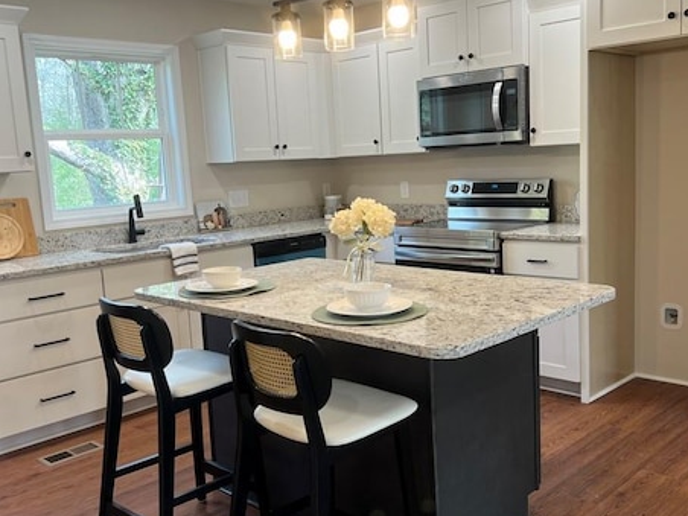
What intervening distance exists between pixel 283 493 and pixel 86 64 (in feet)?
9.70

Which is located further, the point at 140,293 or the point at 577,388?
the point at 577,388

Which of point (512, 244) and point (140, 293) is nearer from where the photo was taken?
point (140, 293)

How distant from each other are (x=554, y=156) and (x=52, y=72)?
297cm

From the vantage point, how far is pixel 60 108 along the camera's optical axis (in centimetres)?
430

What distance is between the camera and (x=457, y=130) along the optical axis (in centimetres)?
433

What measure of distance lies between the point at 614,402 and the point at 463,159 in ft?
6.07

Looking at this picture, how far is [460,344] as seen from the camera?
1.81 metres

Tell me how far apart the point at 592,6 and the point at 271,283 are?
6.79ft

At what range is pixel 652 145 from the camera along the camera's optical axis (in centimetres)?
391

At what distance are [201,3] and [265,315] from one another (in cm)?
319

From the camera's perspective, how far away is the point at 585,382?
3.75m

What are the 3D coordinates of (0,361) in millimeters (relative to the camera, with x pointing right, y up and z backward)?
(-1625, -491, -3480)

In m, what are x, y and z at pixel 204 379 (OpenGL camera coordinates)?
(-0.47, -0.41, -2.46)

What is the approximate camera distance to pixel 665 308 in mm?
3988

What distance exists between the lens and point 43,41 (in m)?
4.10

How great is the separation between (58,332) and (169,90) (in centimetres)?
181

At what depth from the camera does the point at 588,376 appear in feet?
12.3

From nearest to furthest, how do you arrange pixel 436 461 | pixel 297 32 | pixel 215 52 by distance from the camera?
pixel 436 461 < pixel 297 32 < pixel 215 52

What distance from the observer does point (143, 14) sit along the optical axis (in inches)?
178

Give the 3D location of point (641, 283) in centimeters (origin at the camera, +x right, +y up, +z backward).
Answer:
(169, -15, -407)

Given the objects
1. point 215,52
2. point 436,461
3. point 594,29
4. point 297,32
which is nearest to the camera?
point 436,461
